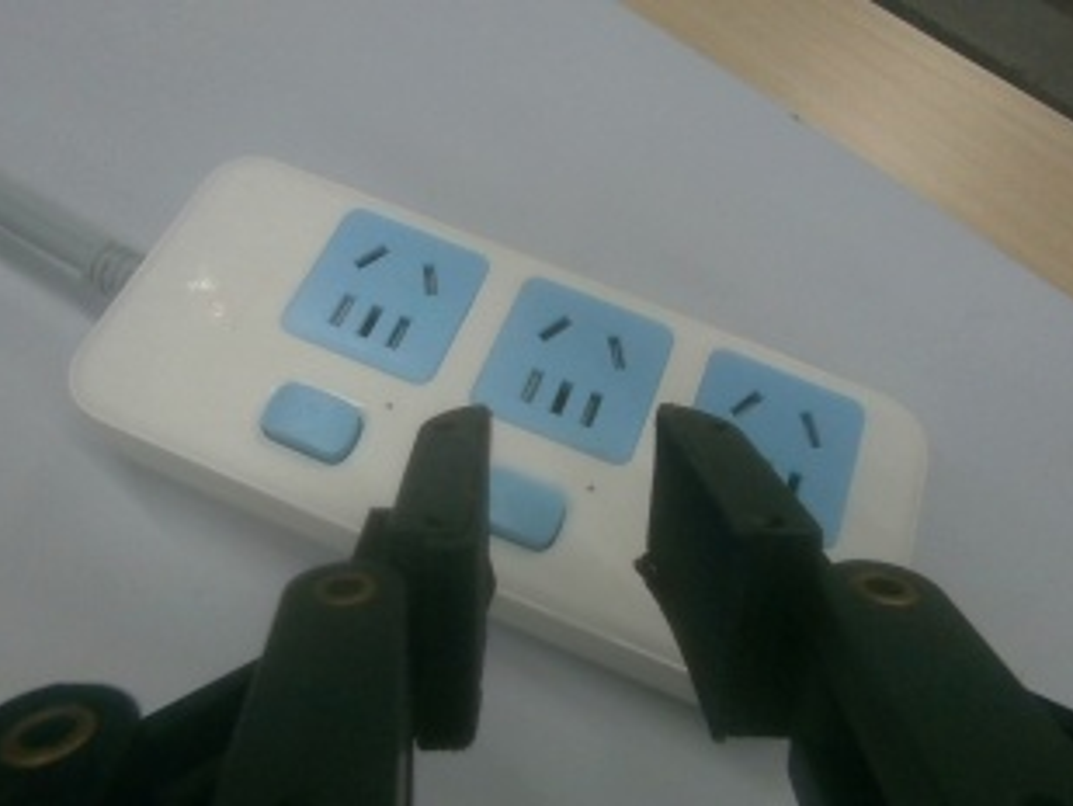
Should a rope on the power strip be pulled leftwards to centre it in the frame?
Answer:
No.
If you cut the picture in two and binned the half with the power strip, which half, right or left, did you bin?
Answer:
Left.
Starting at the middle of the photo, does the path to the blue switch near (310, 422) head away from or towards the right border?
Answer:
Away from.
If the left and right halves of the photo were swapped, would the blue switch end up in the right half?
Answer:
Yes.
